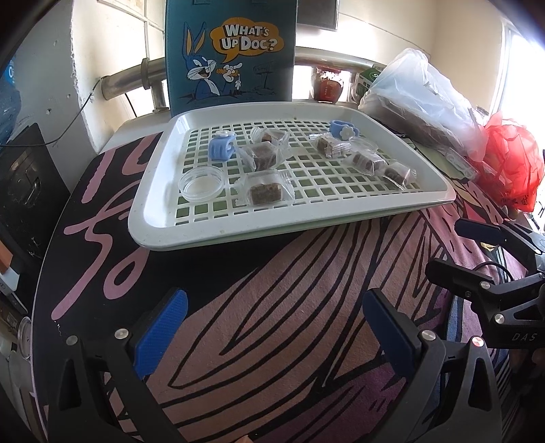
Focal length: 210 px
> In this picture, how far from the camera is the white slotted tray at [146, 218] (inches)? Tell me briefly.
4.8 inches.
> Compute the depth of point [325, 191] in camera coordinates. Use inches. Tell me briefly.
Somewhere near 7.2 inches.
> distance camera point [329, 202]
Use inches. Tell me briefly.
Roughly 5.2 inches from the viewpoint.
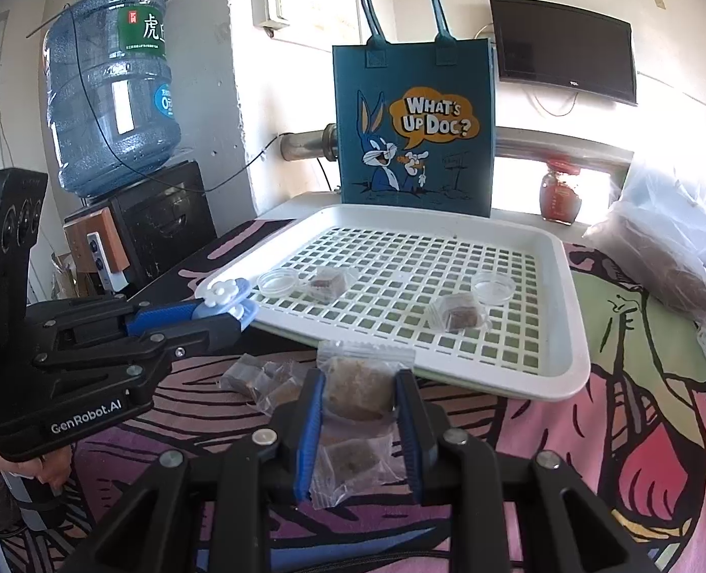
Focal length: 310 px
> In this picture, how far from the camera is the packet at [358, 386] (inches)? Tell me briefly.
4.5 inches.
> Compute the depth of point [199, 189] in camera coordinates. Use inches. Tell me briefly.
Somewhere near 21.0 inches.
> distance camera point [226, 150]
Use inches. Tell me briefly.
Roughly 21.0 inches from the viewpoint.
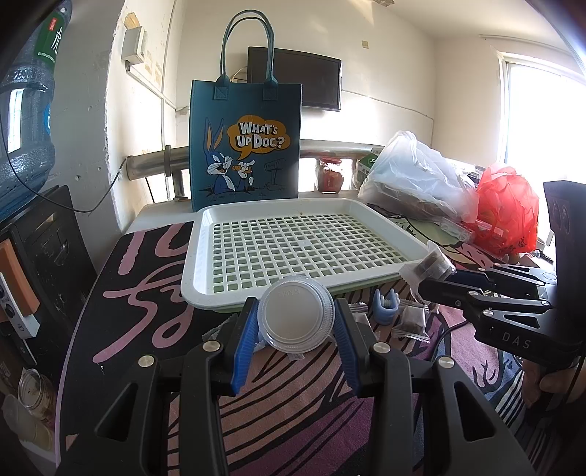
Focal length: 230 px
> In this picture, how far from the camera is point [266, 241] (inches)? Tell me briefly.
13.0 inches.
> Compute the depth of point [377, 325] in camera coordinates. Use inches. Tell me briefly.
Somewhere near 8.2 inches.
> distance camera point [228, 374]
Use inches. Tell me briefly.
Roughly 2.6 inches from the viewpoint.
